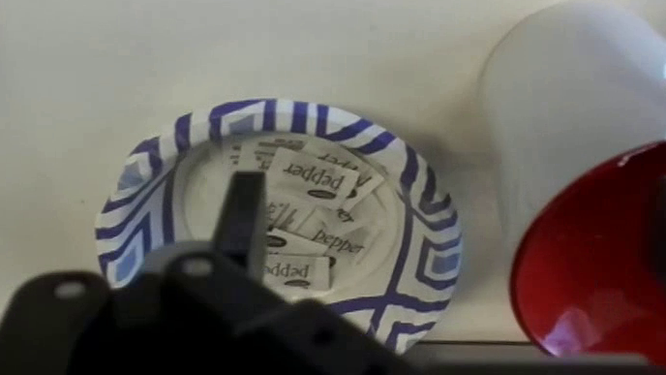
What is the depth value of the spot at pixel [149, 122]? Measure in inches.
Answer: The spot at pixel [149, 122] sits about 11.8 in away.
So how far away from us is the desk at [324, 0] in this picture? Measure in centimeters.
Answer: Somewhere near 26.6 cm.
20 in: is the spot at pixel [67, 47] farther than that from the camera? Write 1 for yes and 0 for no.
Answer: 0
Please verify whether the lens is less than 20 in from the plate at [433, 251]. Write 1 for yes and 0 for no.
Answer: 1
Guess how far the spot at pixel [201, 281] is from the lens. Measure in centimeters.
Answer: The depth is 11.3 cm.
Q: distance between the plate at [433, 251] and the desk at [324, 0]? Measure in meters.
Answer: Around 0.111 m, point to point.
